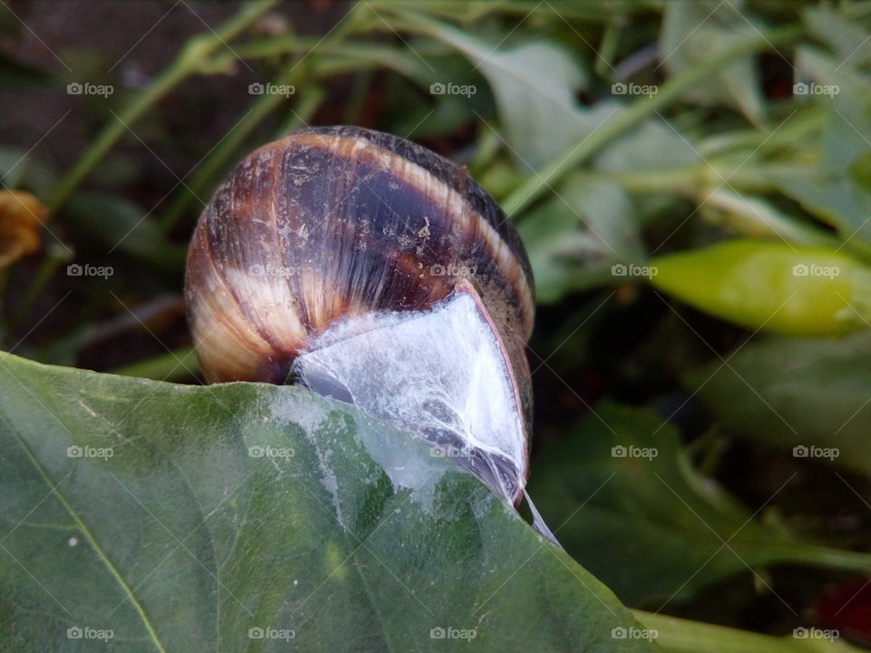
The snail shell near (348, 255) has a width of thirty-three millimetres.
